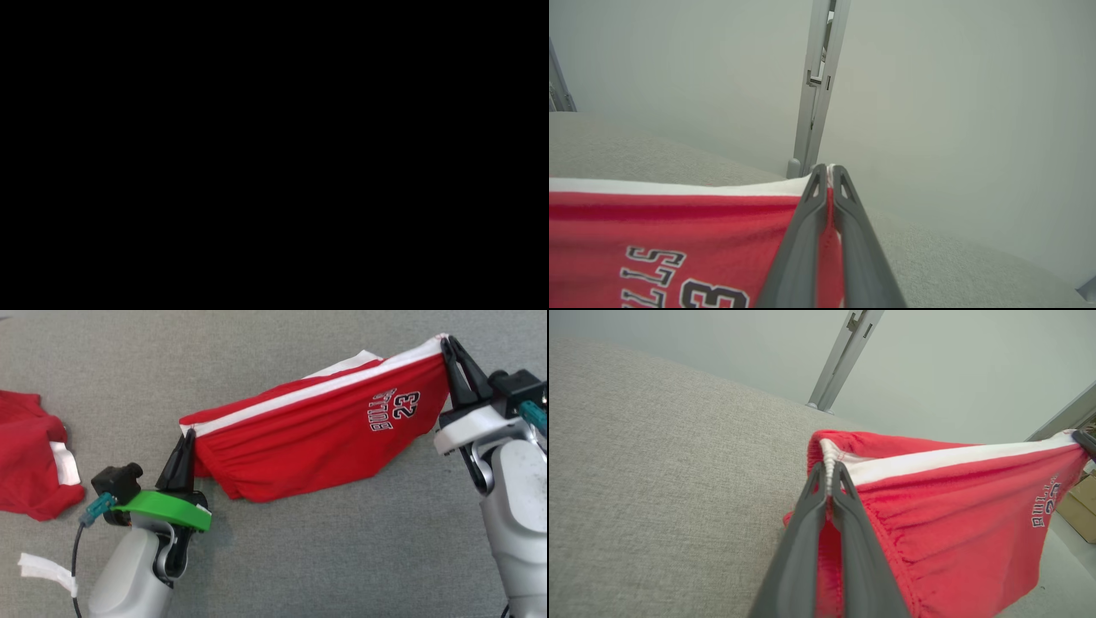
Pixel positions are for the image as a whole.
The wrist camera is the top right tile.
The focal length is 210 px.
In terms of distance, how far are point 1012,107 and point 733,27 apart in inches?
26.80

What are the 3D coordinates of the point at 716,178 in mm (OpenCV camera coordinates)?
(-162, 39, 321)

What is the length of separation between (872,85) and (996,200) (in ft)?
1.44

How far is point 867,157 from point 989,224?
0.38 meters

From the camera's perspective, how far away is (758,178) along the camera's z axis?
1.140 ft

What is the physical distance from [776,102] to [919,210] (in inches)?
20.26

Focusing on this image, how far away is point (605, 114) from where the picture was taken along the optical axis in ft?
2.54

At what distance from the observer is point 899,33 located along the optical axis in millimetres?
449

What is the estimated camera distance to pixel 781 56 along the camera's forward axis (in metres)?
0.53

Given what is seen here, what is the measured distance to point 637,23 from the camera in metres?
0.58

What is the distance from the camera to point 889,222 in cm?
31.7

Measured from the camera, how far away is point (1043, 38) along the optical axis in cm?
38.6

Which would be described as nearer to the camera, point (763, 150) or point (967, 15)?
point (967, 15)

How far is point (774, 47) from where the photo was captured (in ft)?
1.73

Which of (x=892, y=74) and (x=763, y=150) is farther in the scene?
(x=763, y=150)

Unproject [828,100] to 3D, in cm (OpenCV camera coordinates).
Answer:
(1.6, -13.7, 55.3)

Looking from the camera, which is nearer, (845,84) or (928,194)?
(845,84)
